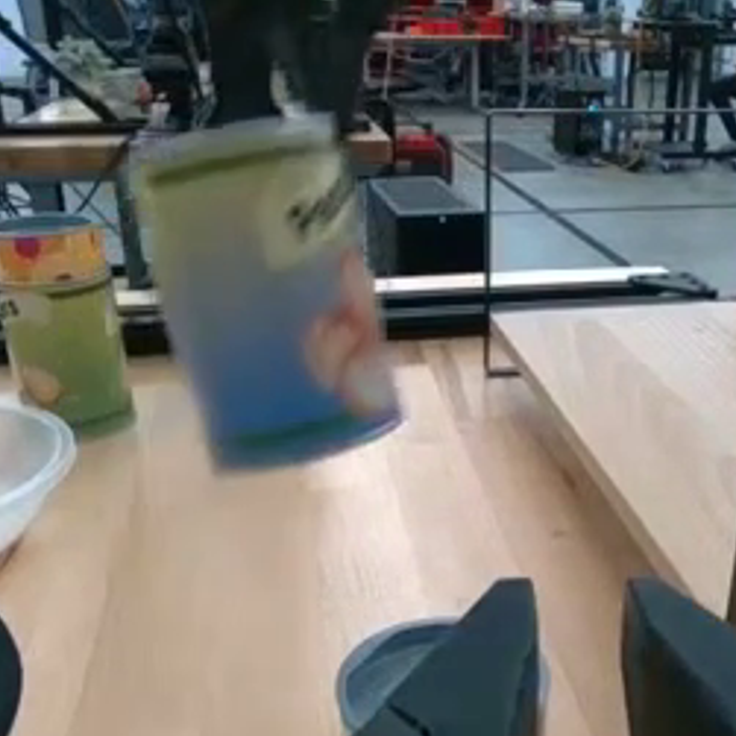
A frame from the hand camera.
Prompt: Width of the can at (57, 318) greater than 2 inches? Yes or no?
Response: Yes

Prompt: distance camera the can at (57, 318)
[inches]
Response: Somewhere near 21.5 inches.

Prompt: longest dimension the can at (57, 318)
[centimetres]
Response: 9.0 centimetres end to end.

